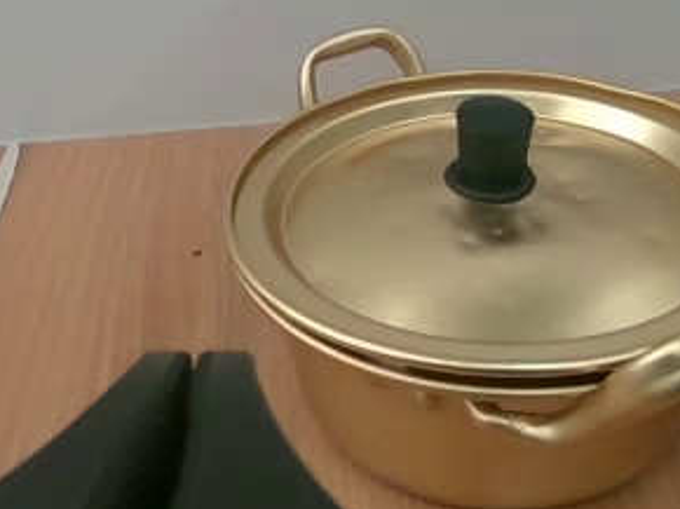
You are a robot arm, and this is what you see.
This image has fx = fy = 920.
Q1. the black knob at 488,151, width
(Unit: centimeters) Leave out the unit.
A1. 2.1

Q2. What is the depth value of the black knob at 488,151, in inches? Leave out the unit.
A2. 10.6

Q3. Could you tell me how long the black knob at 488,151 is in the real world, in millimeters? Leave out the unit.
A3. 31

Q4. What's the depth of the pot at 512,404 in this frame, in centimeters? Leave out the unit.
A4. 22.2

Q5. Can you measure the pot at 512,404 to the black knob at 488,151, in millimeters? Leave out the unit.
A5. 79

